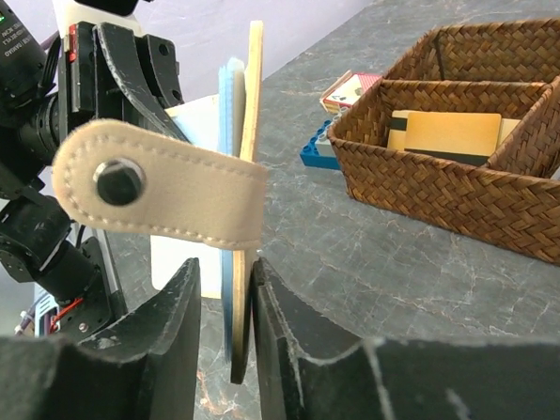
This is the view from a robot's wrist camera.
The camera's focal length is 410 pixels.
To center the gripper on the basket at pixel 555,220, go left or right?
For the basket at pixel 555,220, it's right.
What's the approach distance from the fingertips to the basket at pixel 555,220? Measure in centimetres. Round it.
That'd be 8 cm.
